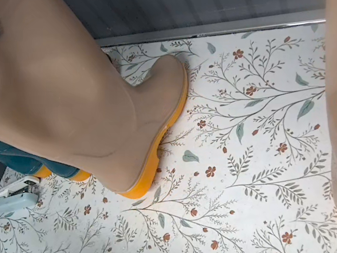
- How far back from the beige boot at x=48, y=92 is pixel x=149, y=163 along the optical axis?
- From the camera, pixel x=149, y=163 is more distant than the beige boot at x=48, y=92 by 11.0 centimetres.
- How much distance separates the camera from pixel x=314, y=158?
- Pixel x=314, y=158 has a depth from the camera of 37.6 centimetres.
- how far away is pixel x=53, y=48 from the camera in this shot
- Relative to the camera, pixel x=53, y=48 sits at a depth of 35.8 centimetres.
